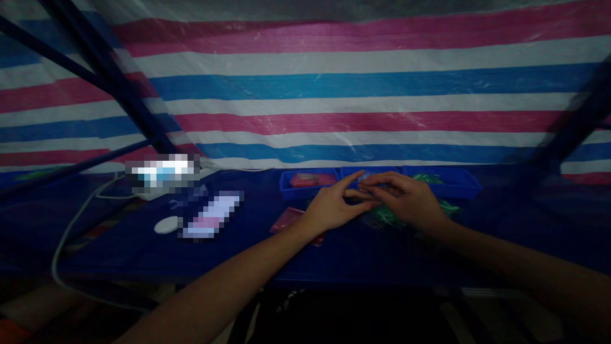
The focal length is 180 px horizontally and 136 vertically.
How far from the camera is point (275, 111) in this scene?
510mm

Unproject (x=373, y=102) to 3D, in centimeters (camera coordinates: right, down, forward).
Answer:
(19.3, -26.0, 49.6)

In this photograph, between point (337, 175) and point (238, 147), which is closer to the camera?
point (337, 175)

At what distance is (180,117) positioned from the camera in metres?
0.58

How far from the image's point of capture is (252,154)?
642 mm

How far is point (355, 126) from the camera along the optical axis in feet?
1.77

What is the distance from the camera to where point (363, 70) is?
1.443ft

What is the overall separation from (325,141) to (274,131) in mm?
161

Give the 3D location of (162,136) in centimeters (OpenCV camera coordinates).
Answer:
(-44.6, -14.9, 58.7)

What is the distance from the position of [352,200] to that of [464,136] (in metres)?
0.45

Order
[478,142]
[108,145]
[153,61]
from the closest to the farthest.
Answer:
1. [153,61]
2. [478,142]
3. [108,145]

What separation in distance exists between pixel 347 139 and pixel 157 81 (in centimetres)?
55.7

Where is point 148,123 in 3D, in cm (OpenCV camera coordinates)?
(-46.3, -19.1, 55.6)

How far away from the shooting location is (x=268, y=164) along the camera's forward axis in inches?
25.74

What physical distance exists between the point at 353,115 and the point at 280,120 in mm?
215

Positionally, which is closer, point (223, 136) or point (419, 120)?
point (419, 120)

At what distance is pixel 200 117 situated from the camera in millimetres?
562

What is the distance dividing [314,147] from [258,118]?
20.2 cm

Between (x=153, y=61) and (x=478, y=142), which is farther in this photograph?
(x=478, y=142)

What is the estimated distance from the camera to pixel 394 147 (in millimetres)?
574

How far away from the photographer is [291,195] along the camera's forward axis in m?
0.45

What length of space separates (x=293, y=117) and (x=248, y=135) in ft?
0.54

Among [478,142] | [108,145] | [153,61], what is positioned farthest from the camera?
[108,145]
